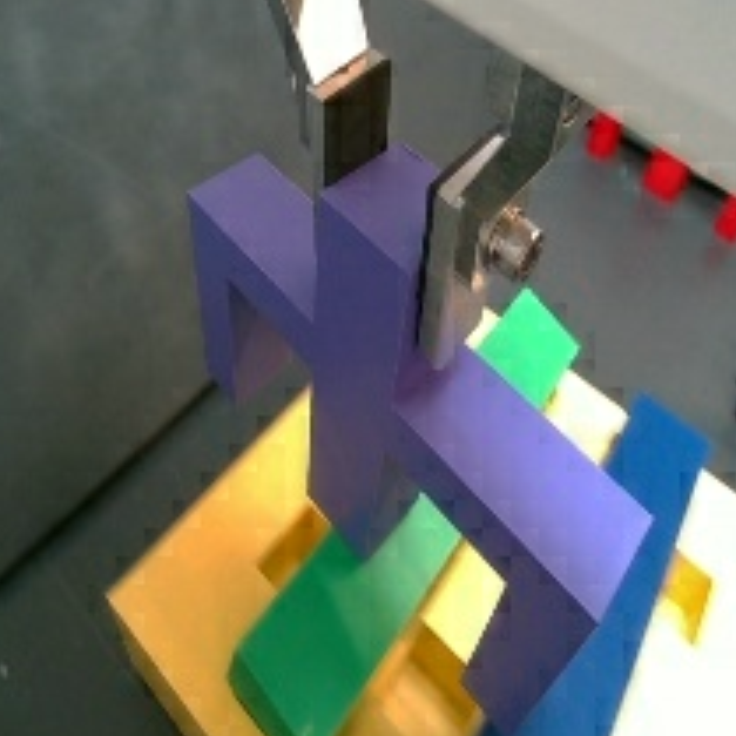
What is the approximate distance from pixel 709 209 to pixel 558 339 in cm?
36.4

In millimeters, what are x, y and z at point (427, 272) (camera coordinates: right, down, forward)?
(13, -16, 123)

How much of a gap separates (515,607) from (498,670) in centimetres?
2.6

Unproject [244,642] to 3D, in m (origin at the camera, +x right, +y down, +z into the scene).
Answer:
(-0.042, 0.070, 0.185)

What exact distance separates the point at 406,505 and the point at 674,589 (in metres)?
0.16

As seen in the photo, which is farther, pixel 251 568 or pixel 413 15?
pixel 413 15

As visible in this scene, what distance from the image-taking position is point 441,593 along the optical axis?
23.2 centimetres

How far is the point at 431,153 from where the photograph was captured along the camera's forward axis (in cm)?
49.2

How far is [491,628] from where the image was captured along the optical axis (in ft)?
0.51

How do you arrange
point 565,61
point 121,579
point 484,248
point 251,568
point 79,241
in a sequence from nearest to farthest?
point 565,61 → point 484,248 → point 251,568 → point 121,579 → point 79,241

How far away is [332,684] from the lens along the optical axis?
180 mm

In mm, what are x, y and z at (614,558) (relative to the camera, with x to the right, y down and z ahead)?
(59, 35, 132)

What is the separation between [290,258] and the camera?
0.578 ft

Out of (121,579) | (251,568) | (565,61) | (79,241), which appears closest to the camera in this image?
(565,61)

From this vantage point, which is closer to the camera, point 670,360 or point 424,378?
point 424,378

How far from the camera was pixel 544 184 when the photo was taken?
0.53m

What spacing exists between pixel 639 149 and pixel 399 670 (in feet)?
1.72

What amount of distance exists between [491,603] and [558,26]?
200 mm

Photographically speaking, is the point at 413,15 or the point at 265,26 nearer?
the point at 265,26

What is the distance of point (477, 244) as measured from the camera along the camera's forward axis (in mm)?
111

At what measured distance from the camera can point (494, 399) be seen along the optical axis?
0.15 metres

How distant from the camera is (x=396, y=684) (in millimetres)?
236

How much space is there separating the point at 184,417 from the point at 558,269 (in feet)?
1.02
